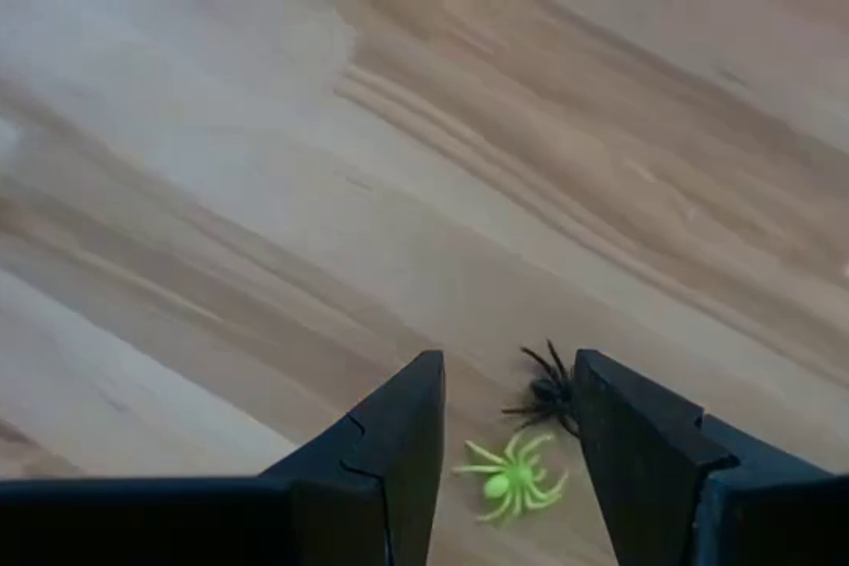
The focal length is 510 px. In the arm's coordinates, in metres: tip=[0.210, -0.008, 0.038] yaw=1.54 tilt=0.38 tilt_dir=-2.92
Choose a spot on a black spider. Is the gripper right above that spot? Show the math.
Black spider: at (549, 392)
Where the gripper would land: (519, 343)
Gap right in the image ≈ 0.009 m
Gap up in the image ≈ -0.015 m
Image right, in the arm's axes = (cos(yaw), sin(yaw)) = (cos(1.54), sin(1.54)) = (0.031, 1.000)
Image up, in the arm's axes = (-sin(yaw), cos(yaw)) = (-1.000, 0.031)
Move = gap right × image right + gap up × image up = 0.009 × (0.031, 1.000) + (-0.015) × (-1.000, 0.031) = (0.015, 0.009) m
Goal = tip + move = (0.210, -0.008) + (0.015, 0.009) = (0.225, 0.001) m
Length of the move = √(0.015² + 0.009²) = 0.017 m
Lined up (within 0.02 m)? 0.017 < 0.02, so yes
